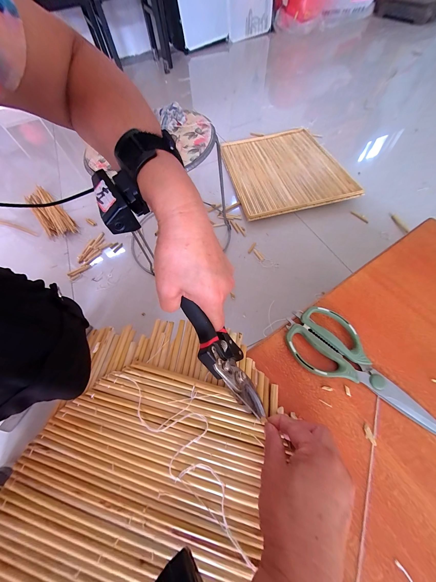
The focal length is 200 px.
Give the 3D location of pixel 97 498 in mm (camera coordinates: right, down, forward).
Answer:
(-130, 224, 217)

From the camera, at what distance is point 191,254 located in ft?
0.568

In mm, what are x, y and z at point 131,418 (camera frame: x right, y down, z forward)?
(-108, 159, 252)

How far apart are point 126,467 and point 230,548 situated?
0.421 ft

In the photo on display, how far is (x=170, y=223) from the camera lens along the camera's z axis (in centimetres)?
16.8

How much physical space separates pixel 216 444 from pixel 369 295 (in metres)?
0.309

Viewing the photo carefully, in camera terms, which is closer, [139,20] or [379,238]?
[379,238]

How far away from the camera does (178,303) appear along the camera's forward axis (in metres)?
0.204

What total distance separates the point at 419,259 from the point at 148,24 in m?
2.703

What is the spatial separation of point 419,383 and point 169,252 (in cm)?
34.6

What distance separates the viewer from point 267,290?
0.599m

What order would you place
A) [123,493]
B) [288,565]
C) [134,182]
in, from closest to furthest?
[288,565] → [134,182] → [123,493]

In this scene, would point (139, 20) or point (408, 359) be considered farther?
point (139, 20)

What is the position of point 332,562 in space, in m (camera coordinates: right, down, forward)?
(0.073, 0.172, 0.127)

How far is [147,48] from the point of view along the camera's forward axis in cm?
182.8

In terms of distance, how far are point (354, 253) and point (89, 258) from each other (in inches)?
37.56

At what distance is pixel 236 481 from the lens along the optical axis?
0.699 feet

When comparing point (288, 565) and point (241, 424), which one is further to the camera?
point (241, 424)

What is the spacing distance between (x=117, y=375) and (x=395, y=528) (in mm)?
347

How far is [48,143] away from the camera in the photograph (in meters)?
1.721

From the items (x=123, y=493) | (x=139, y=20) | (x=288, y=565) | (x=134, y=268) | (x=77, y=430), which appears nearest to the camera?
(x=288, y=565)

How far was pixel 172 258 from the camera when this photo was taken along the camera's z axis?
0.170 meters

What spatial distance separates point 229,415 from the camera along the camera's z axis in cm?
24.3
